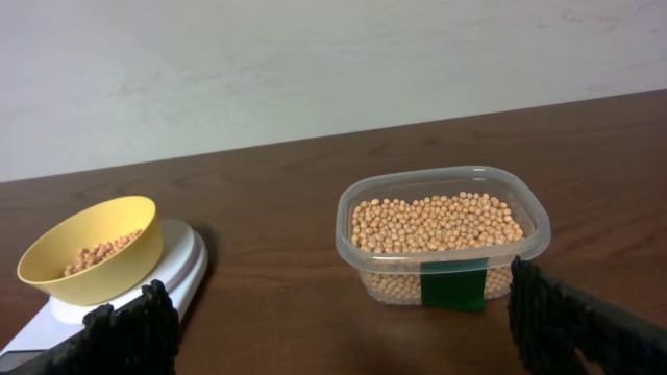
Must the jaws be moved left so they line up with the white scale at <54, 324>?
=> Yes.
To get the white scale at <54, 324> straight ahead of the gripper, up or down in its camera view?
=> Down.
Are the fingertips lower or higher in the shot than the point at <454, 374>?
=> Higher.
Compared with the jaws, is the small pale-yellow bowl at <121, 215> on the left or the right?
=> Left.
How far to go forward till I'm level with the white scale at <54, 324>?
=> 15.3 cm.
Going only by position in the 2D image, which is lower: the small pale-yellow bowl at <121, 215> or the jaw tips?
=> The jaw tips.
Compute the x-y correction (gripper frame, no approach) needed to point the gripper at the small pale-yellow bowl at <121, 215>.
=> Left: 23.4 cm; down: 11.3 cm.
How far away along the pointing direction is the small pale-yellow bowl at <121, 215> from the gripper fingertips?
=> 25.2 cm.
